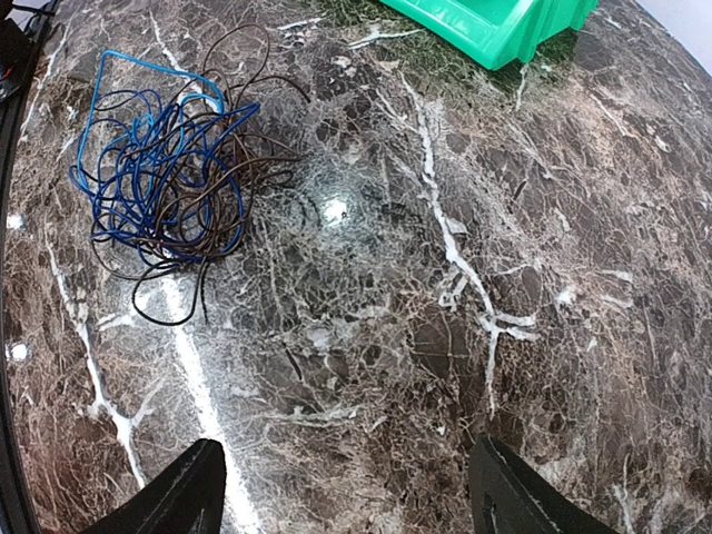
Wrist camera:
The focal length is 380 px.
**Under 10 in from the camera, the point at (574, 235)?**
Yes

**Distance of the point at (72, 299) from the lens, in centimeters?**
~21.8 cm

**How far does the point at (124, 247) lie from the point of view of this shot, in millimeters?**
~226 mm

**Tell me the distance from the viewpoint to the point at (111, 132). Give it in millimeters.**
~265 mm

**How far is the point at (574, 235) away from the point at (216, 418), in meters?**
~0.227 m

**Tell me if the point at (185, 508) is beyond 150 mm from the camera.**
No

